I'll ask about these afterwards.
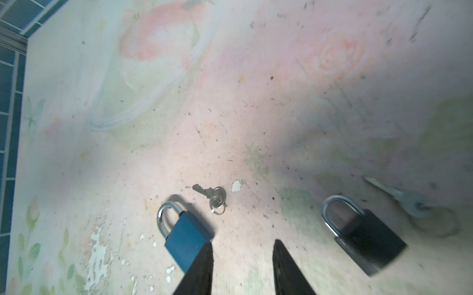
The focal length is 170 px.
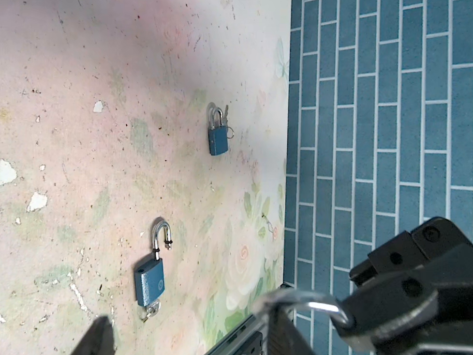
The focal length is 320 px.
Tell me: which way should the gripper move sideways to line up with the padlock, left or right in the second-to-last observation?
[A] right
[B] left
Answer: [A]
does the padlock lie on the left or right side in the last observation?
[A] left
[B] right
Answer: [A]
